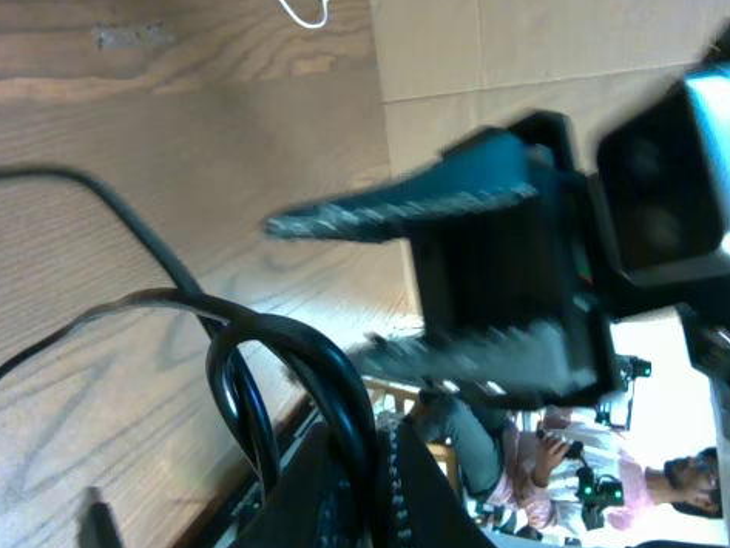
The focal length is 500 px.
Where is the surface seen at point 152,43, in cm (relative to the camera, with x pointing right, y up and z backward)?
(-17.5, 18.9, -41.0)

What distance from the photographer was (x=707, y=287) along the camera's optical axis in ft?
0.612

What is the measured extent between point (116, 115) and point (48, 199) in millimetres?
89

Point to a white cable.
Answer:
(323, 20)

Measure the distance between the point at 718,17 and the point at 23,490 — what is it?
0.897 meters

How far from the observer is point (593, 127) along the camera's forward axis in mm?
756

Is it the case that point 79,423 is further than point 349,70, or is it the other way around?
point 349,70

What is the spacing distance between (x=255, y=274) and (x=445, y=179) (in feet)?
1.391

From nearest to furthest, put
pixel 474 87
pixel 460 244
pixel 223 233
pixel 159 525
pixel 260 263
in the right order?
pixel 460 244
pixel 159 525
pixel 223 233
pixel 260 263
pixel 474 87

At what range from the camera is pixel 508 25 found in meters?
0.744

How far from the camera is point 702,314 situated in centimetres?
19.5

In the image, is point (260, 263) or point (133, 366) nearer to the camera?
point (133, 366)

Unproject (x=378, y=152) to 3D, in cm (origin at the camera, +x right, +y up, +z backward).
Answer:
(2.4, 20.6, -85.0)

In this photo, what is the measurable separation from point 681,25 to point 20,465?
0.867 meters

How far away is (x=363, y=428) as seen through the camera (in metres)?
0.083

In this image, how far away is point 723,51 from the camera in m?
0.174

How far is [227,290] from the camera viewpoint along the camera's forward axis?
50.5 centimetres

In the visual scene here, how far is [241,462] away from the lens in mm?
533
